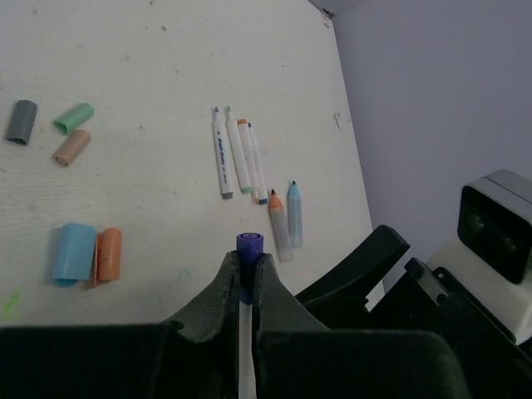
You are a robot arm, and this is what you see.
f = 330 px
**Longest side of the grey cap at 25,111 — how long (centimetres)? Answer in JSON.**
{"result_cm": 3.1}

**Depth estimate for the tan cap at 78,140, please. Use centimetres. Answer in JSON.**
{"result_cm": 24.9}

